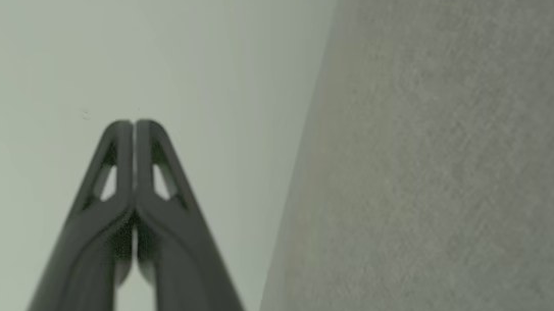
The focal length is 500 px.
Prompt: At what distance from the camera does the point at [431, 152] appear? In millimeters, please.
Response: 268 mm.

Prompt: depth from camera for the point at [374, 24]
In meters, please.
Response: 0.322 m.

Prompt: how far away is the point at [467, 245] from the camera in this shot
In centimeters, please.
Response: 24.5 cm.

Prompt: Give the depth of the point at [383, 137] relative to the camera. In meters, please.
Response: 0.314 m.

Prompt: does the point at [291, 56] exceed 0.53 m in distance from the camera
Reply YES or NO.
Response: YES.

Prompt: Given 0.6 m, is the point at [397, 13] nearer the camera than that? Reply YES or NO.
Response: YES.

